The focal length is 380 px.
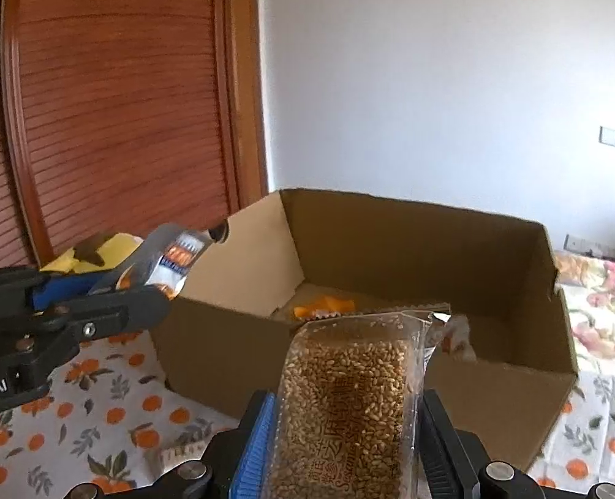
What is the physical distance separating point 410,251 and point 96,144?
78.0cm

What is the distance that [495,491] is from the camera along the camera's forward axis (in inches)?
2.33

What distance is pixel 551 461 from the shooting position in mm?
210

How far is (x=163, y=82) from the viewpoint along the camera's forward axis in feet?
3.04

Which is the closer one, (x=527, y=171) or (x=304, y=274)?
(x=304, y=274)

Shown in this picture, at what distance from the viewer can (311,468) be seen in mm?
91

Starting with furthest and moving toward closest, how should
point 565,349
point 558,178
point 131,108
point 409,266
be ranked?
point 558,178
point 131,108
point 409,266
point 565,349

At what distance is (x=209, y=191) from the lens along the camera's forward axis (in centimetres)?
118.2

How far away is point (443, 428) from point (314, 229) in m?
0.38

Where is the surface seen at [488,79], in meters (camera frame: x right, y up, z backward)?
(0.840, 0.854, -1.548)

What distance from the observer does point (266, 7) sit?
75.37 inches

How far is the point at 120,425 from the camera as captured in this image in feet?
0.93

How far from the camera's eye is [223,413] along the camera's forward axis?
11.58 inches

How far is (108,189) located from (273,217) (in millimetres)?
623

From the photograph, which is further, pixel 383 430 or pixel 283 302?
pixel 283 302

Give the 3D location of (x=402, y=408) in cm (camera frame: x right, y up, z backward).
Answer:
(2.6, -4.4, -9.7)

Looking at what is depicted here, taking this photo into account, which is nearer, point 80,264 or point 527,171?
point 80,264

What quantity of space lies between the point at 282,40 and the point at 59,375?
6.935 ft

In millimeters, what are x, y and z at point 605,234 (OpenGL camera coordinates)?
(1513, 137, -1499)

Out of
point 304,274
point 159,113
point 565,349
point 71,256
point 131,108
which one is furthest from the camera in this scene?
point 159,113

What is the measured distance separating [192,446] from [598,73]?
6.615ft

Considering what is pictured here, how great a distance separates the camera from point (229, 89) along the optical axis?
114.8cm

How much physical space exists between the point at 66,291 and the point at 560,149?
76.94 inches
